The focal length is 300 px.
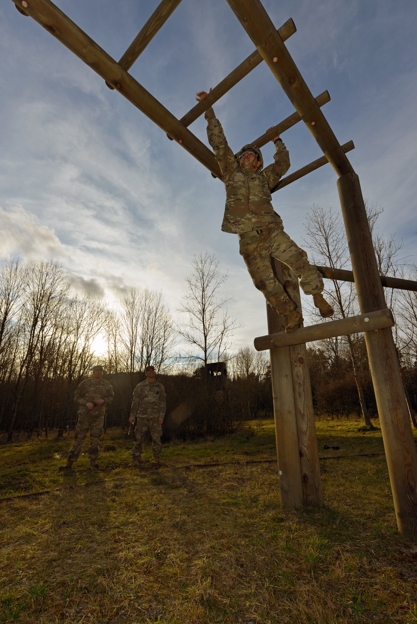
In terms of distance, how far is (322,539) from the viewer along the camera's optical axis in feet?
8.97

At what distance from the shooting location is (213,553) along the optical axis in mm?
2547

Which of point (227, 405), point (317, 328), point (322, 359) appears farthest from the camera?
point (322, 359)

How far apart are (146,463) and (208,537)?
4.64 m

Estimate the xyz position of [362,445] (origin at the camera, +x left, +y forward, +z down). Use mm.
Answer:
(-4634, 9039, 4032)

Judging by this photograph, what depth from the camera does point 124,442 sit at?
13258 mm

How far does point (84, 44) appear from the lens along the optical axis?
2.72m

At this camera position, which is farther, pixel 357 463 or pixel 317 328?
pixel 357 463

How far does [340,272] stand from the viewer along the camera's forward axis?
504 cm

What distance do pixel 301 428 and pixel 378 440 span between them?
27.3ft

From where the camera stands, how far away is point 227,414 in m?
13.7

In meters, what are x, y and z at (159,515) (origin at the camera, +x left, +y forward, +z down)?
(0.57, 3.49, 2.37)

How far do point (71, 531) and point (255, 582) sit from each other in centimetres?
205

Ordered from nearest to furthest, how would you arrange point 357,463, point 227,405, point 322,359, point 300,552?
point 300,552
point 357,463
point 227,405
point 322,359

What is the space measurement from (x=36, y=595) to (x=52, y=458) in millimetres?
8198

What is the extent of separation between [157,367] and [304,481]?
14.1 m

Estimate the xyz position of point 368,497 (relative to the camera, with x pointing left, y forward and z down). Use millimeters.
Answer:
(-2148, 4027, 2489)

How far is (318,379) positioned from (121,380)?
1693 cm

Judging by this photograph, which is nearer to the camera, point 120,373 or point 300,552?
point 300,552

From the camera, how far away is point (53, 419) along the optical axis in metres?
22.0

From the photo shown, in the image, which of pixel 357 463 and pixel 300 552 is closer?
pixel 300 552

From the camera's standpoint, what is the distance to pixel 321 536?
2814mm

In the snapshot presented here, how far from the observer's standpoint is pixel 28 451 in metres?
11.4
